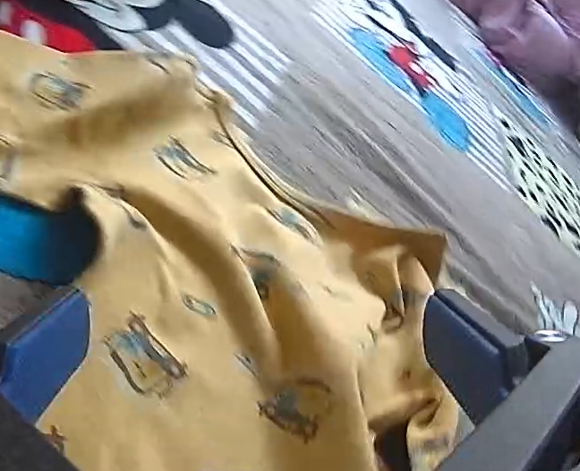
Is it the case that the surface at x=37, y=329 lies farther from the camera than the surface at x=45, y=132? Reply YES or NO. NO
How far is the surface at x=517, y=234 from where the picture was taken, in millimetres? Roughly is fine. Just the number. 673
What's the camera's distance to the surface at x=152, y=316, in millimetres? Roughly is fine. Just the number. 272
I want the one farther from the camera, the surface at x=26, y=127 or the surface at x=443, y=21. surface at x=443, y=21
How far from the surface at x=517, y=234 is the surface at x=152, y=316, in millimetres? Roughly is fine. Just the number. 499
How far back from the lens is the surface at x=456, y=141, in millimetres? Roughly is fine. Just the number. 733
